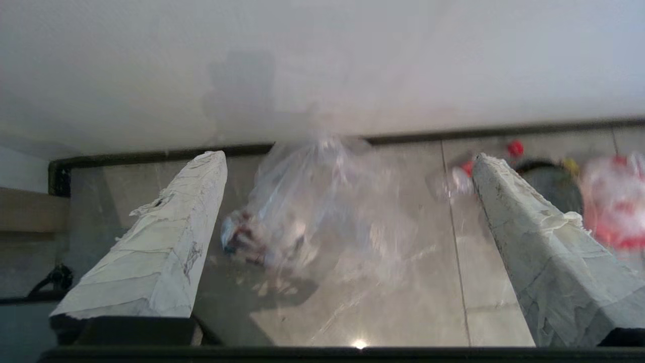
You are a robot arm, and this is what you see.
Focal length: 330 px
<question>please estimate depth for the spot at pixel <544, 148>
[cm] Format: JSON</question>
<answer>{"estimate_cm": 72.9}</answer>
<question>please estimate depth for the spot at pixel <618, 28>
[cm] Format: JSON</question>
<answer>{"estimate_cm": 37.5}</answer>
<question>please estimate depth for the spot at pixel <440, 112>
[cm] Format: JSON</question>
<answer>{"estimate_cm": 58.6}</answer>
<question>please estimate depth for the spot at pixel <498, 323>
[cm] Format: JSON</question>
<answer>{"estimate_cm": 65.9}</answer>
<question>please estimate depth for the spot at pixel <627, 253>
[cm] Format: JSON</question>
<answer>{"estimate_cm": 69.6}</answer>
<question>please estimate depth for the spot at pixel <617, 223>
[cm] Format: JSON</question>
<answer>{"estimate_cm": 69.8}</answer>
